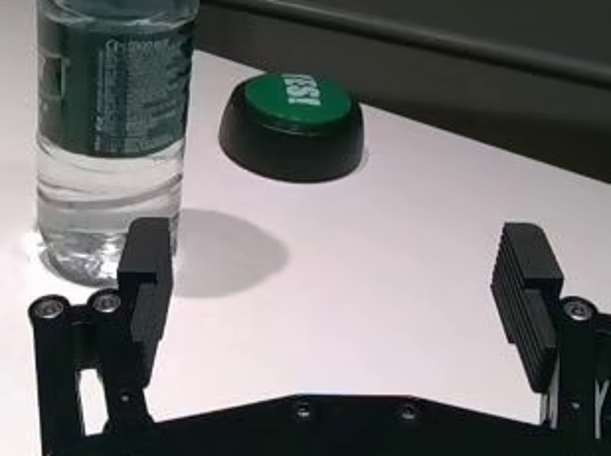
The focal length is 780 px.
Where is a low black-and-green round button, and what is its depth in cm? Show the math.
Position in the image: (289, 123)
Edge pixels: (222, 127), (362, 127)
Span in pixels = 362 - 222 = 140 px
Real span ~ 8.0 cm
Distance = focal length * real span / span in pixels = 780 * 8.0 / 140 = 44.6 cm
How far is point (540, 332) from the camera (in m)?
0.146
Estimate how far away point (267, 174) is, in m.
0.436
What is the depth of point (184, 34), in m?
0.296
